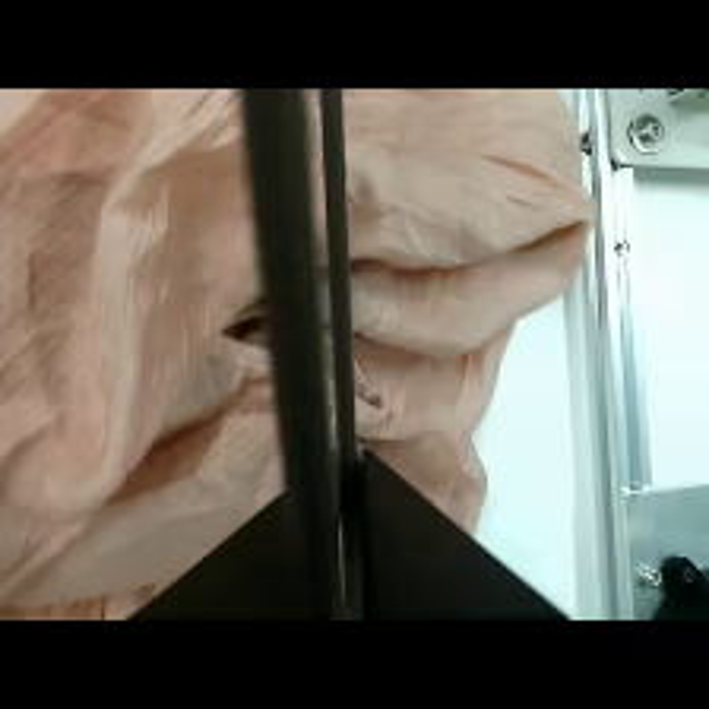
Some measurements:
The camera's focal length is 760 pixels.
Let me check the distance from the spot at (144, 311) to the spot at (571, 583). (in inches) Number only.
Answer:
9.1
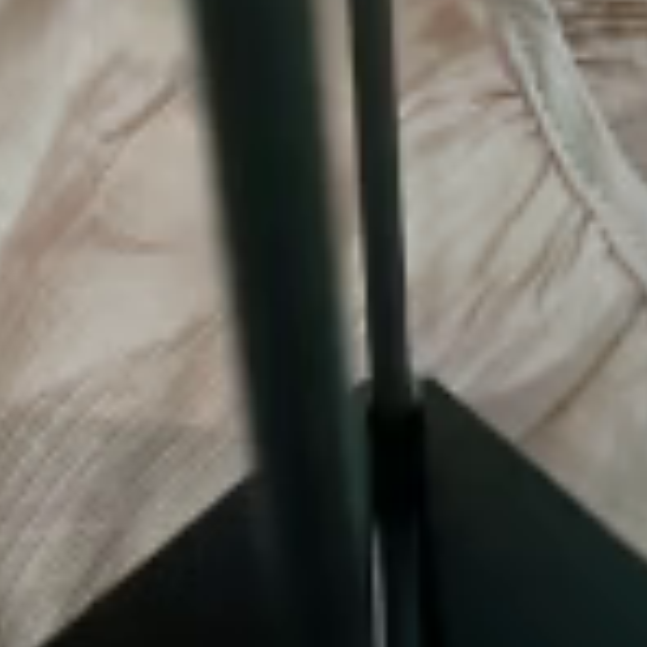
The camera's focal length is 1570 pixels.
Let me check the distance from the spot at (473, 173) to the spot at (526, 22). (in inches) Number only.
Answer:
1.1
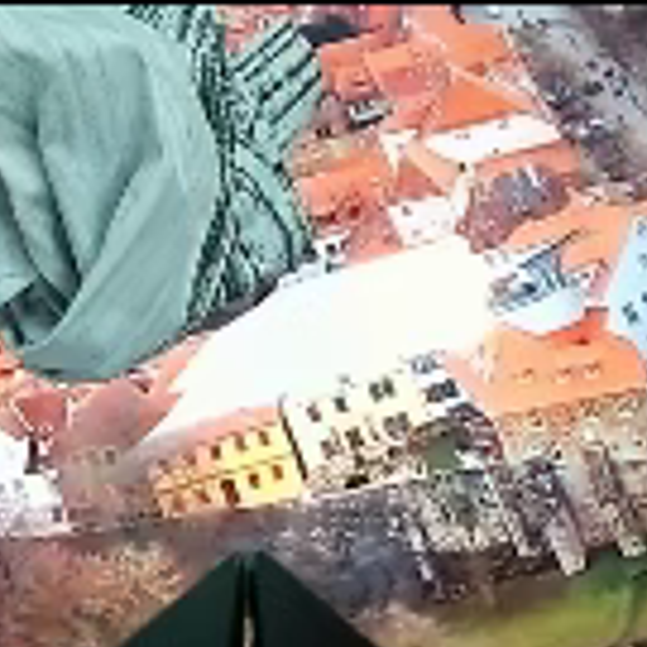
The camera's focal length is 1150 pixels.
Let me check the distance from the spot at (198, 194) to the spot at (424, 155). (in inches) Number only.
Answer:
4.4
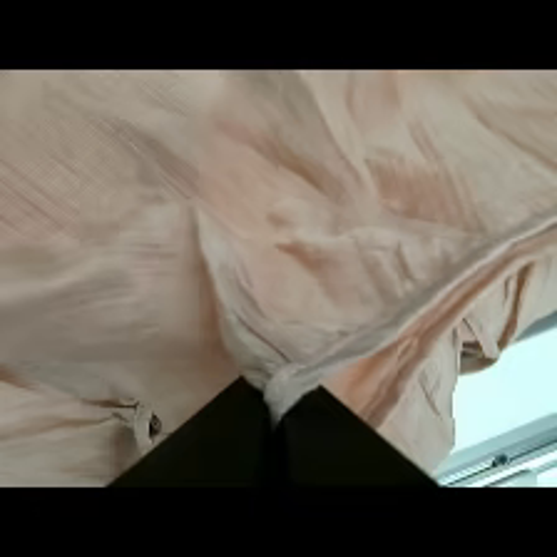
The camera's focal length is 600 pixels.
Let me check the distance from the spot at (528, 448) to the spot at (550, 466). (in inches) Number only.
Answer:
0.7
